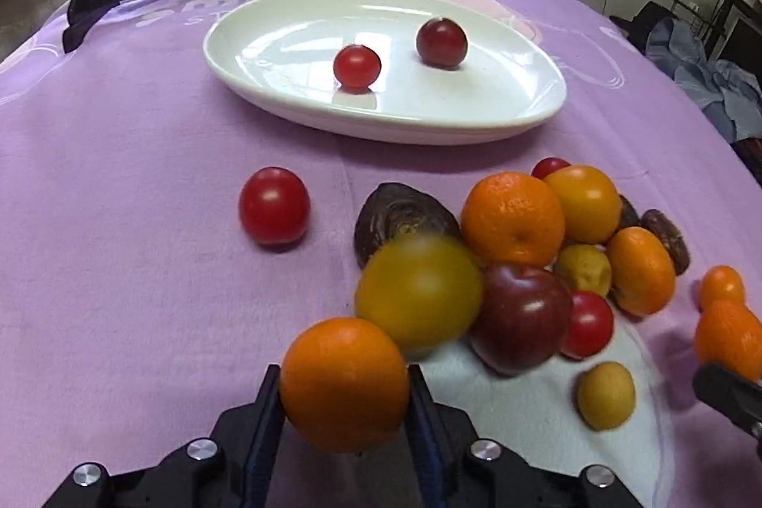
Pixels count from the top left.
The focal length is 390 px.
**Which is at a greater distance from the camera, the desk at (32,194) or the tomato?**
The desk is the more distant one.

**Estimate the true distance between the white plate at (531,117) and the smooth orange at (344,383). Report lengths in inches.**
Around 7 inches, point to point.

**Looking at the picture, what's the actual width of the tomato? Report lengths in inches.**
Maybe 1 inch.

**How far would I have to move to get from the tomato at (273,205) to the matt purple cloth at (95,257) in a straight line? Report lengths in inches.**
Roughly 4 inches in a straight line.

